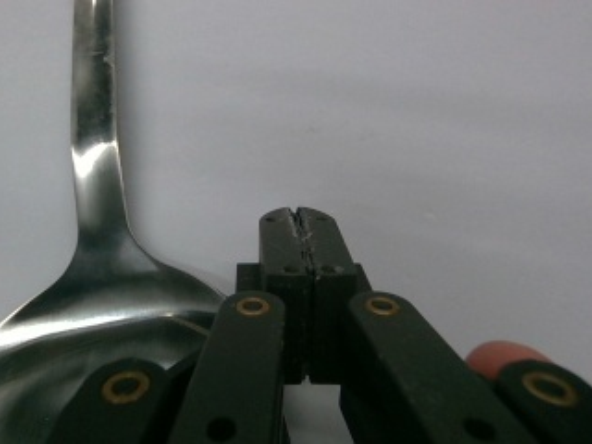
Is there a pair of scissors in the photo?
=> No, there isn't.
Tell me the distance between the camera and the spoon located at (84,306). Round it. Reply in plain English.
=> About 0.10 m.
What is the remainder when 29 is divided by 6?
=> The remainder is 5.
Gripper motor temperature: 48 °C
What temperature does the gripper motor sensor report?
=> 48 °C
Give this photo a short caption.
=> Gripper beside a metal ladle
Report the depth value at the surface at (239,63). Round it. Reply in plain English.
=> I'd estimate 0.16 m.
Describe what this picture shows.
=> A black robotic gripper with its jaws closed is in front of a shiny metal ladle or large spoon on a pale surface, with part of a reddish rounded object at the lower right.
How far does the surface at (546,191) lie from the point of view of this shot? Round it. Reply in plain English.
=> Around 0.14 m.
